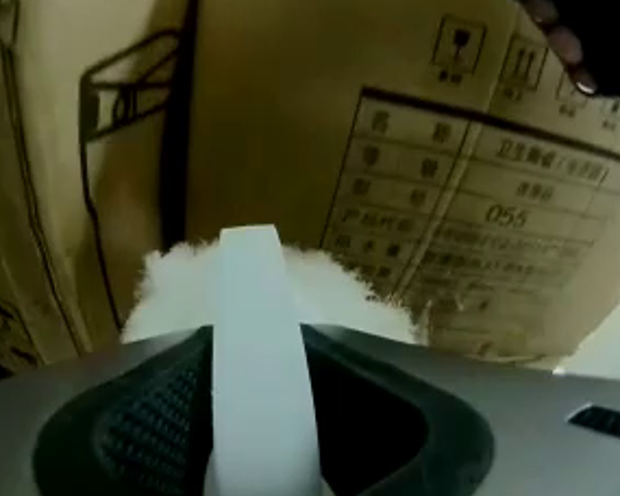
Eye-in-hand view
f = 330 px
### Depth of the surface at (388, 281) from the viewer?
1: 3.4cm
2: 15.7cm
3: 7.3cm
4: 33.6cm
4: 33.6cm

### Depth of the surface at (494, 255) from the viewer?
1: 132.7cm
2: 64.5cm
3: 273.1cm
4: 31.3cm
4: 31.3cm

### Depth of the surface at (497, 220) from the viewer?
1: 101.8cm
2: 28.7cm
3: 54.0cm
2: 28.7cm

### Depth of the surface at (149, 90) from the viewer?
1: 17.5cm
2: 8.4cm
1: 17.5cm

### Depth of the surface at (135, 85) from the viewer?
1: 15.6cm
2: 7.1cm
1: 15.6cm

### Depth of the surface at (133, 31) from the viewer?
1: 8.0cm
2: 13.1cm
2: 13.1cm

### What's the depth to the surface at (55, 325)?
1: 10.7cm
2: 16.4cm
2: 16.4cm

